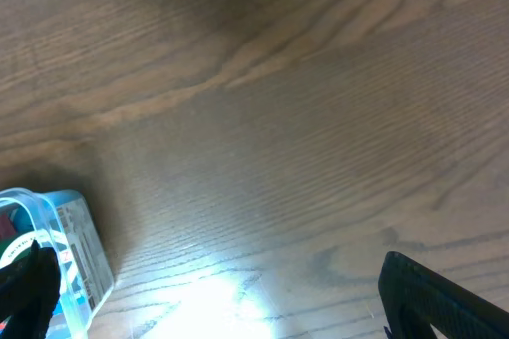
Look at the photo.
Question: Fingertips: closer than 40 cm to the container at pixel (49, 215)? Yes or no?
Answer: Yes.

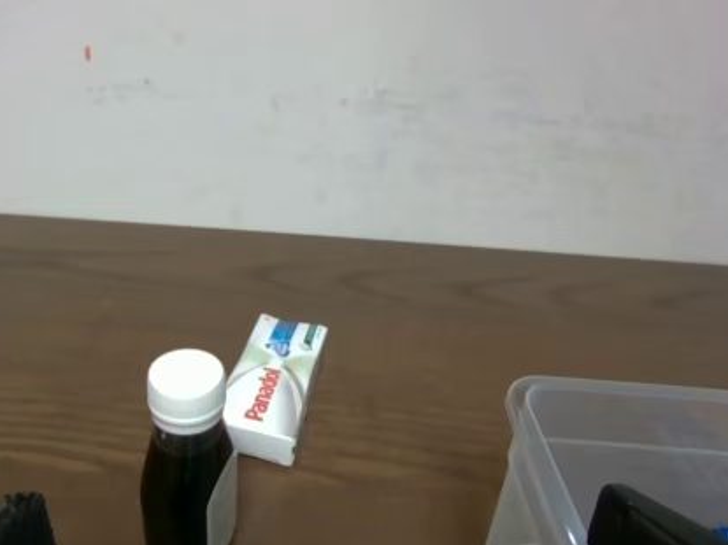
Question: Fingertips: closer than 6.5 cm to the white cap? Yes or no?
Answer: No.

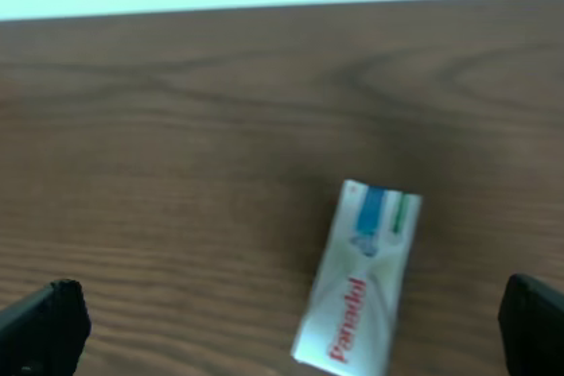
Question: Fingertips: closer than 8.1 cm to the small box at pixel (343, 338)? Yes or no?
Answer: No.

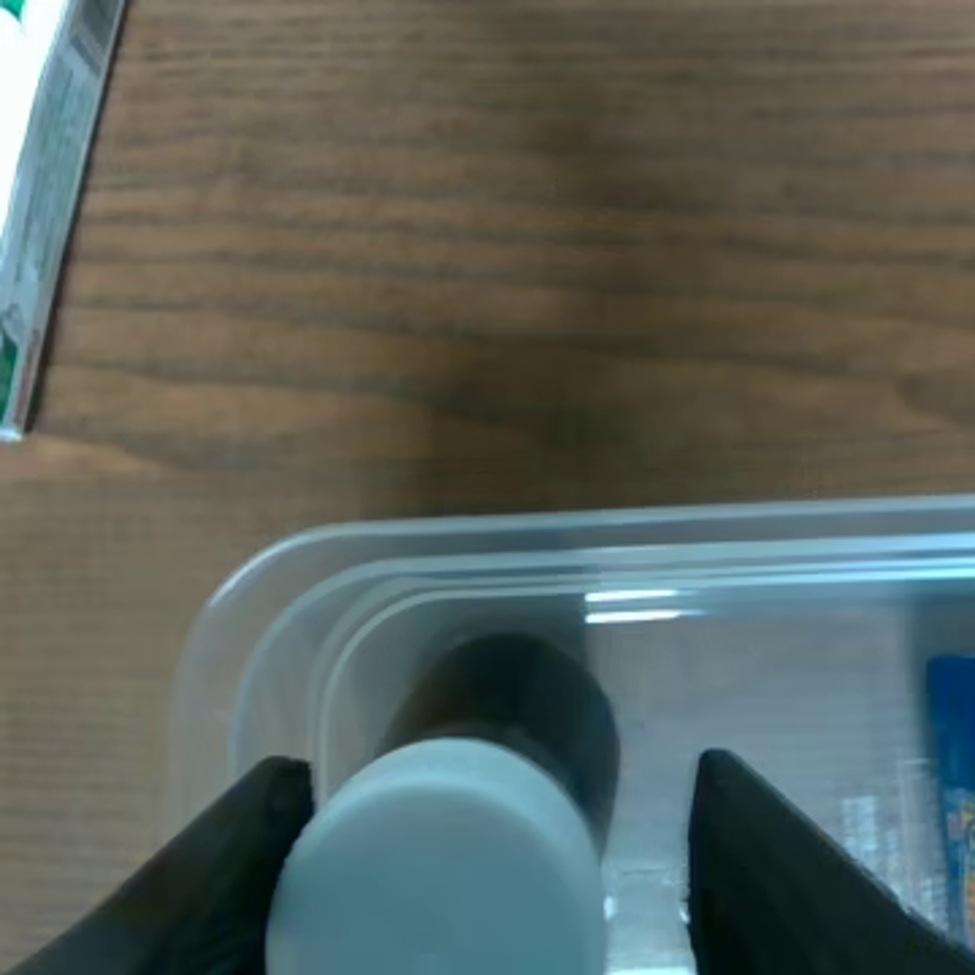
Question: Fingertips: closer than 20 cm to the container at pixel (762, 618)? Yes or no?
Answer: Yes.

